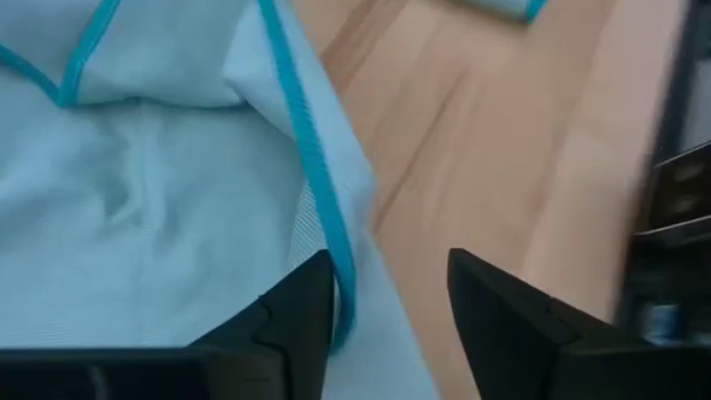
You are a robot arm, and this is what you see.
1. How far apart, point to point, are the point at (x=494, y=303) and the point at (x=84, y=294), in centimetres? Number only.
16.0
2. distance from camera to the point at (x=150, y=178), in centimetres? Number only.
17.8
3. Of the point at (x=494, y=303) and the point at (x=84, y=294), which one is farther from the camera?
point at (x=84, y=294)
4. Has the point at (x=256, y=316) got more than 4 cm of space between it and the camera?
Yes
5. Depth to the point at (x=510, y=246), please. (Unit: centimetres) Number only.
18.5
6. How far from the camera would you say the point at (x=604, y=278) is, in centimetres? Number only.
18.4
